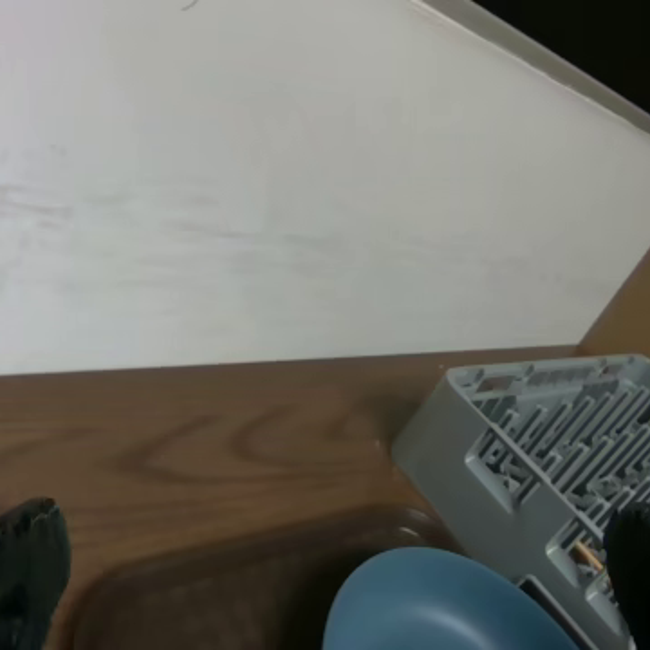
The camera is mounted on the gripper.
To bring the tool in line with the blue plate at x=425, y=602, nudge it right.
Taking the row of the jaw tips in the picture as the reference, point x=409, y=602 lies below it.
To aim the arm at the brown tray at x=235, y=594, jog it 6.7 cm to the left and 25.2 cm down.
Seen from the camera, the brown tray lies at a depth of 37.9 cm.
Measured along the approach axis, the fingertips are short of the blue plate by 21.0 cm.
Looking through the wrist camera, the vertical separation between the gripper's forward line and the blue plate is 28.1 cm down.
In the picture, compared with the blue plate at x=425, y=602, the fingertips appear higher.
